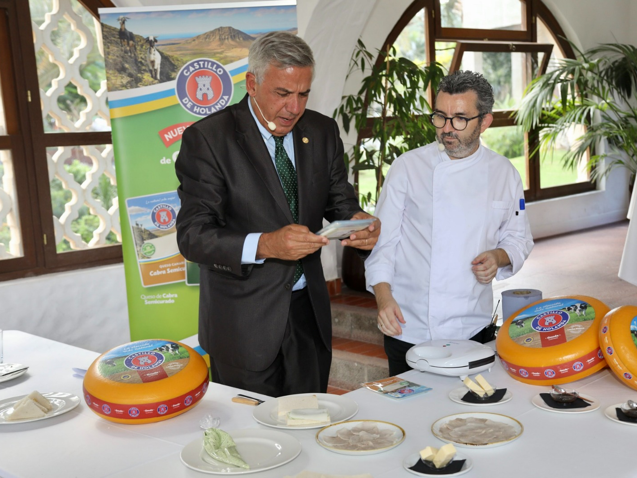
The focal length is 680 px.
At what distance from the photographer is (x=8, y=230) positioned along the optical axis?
427cm

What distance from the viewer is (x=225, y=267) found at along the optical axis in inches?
78.5

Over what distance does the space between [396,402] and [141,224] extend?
6.86ft

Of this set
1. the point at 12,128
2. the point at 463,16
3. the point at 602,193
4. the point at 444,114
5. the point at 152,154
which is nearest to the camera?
the point at 444,114

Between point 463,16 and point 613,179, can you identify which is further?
point 613,179

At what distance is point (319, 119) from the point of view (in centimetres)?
230

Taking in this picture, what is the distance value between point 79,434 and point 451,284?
120 centimetres

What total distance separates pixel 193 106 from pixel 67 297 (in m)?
1.68

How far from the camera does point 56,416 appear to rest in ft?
5.63

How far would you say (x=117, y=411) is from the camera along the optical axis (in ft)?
5.23

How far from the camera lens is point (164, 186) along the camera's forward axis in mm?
3416

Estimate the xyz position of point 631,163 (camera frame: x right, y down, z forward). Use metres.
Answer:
(4.13, -0.99, 8.98)

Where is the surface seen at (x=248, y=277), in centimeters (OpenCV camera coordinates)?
(-21, 12, 207)

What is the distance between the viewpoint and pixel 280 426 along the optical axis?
59.6 inches

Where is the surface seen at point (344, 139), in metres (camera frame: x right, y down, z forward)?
(0.22, -0.85, 5.82)

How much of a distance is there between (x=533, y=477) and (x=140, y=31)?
9.14ft

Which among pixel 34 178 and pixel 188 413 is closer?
pixel 188 413

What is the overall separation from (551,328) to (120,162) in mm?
2310

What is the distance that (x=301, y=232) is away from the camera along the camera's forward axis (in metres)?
1.79

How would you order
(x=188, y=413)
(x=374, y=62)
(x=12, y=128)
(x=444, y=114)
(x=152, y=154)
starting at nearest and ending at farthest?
(x=188, y=413) < (x=444, y=114) < (x=152, y=154) < (x=12, y=128) < (x=374, y=62)

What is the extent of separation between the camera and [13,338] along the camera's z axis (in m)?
2.61

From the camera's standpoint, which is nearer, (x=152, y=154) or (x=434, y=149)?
(x=434, y=149)

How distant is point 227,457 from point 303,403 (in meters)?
0.30
